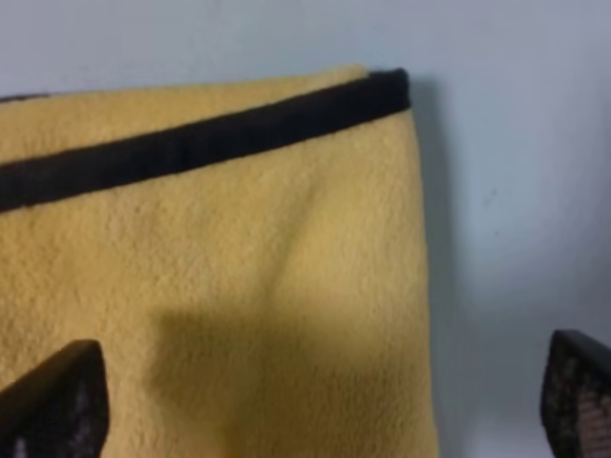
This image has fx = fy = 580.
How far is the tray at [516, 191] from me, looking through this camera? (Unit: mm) ~180 mm
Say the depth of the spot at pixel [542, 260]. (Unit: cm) ~18 cm
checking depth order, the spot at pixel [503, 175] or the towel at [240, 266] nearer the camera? The towel at [240, 266]
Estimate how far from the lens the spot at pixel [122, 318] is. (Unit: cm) ~14 cm
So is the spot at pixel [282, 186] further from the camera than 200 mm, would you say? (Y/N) N
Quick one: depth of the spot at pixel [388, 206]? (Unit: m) ~0.14 m
